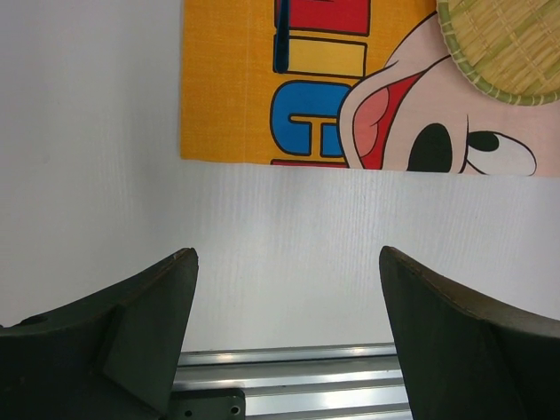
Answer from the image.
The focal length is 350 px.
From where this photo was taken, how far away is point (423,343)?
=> Approximately 9.9cm.
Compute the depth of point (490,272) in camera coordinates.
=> Approximately 33.4cm.
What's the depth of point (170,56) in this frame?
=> Approximately 25.1cm.
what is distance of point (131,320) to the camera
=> Approximately 8.9cm.
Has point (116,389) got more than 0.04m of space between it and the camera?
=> Yes.
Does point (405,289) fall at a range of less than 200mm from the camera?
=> Yes.
